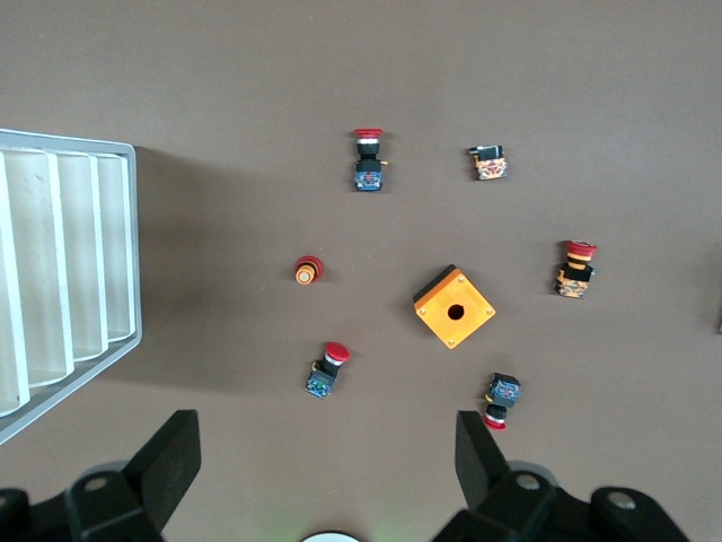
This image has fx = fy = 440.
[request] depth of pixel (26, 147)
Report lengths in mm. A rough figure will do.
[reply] about 421 millimetres
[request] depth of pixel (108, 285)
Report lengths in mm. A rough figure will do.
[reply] about 578 millimetres
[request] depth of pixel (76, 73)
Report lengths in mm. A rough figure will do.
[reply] about 569 millimetres
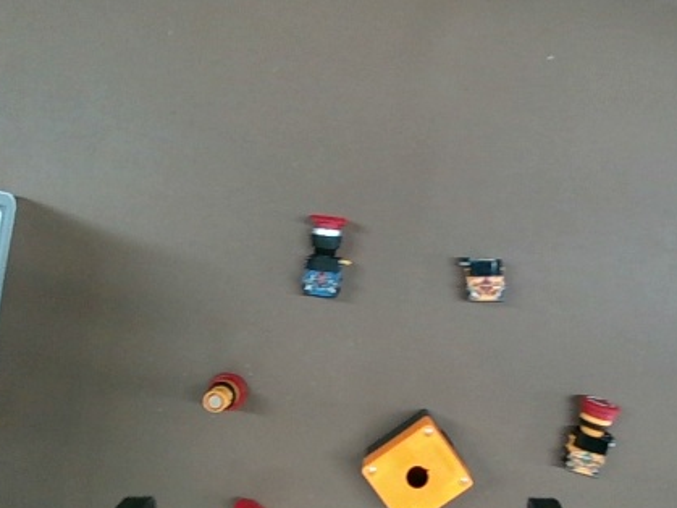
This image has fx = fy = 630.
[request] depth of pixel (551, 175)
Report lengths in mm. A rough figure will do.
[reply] about 617 millimetres
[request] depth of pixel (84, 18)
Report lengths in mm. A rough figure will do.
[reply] about 659 millimetres
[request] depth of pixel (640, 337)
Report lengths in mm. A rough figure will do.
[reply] about 608 millimetres
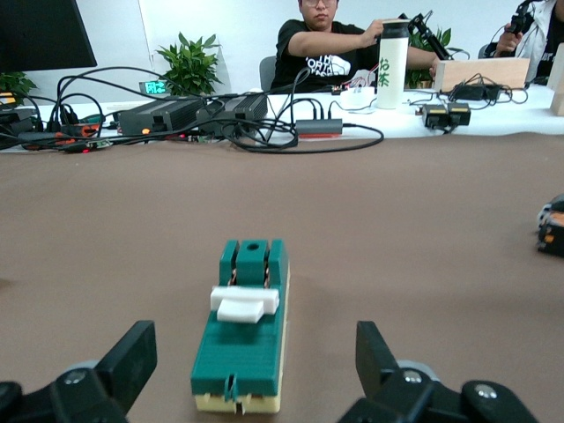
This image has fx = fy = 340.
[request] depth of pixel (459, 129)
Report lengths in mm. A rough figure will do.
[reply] about 716 millimetres
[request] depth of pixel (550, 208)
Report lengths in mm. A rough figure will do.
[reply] about 301 millimetres
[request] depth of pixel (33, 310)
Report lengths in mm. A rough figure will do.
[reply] about 264 millimetres
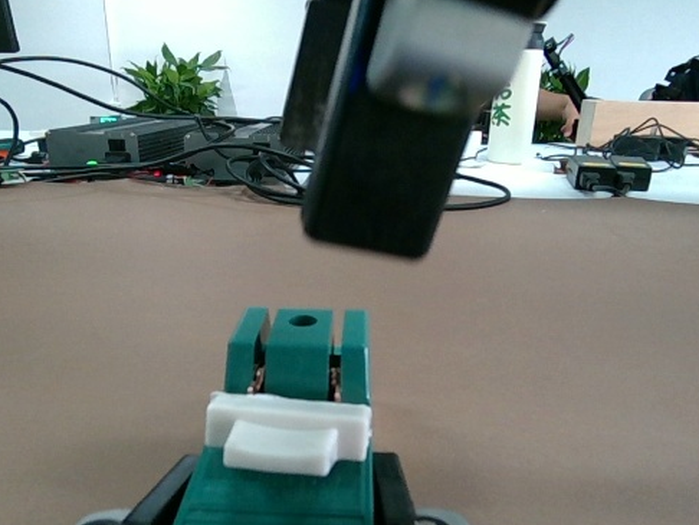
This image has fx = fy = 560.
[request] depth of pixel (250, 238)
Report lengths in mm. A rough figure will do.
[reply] about 444 millimetres
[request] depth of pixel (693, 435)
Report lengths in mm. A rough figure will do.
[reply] about 206 millimetres
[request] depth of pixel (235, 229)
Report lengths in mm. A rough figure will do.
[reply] about 466 millimetres
